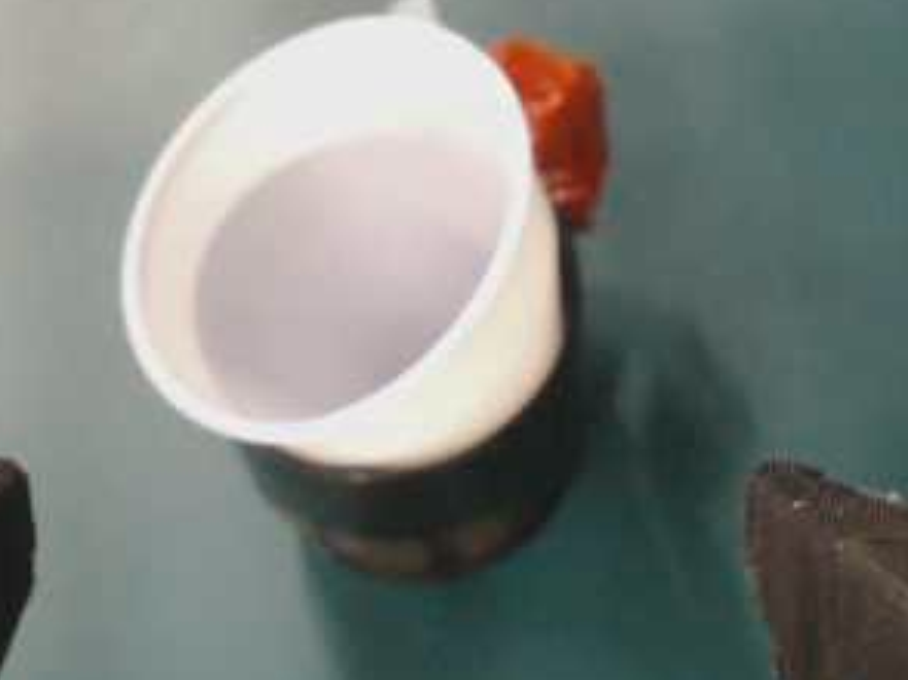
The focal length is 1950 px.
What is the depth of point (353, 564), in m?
0.39
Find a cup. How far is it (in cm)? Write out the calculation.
Position in the image: (344, 261)
Opposite edges: (267, 51), (444, 572)
Span in the image = sqrt((444 - 267)^2 + (572 - 51)^2) = 550 px
Physical span ≈ 10.7 cm
Distance from the camera = focal length * physical span / span in the image = 1950 * 10.7 / 550 = 37.9 cm
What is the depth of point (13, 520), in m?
0.12
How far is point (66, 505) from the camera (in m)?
0.41
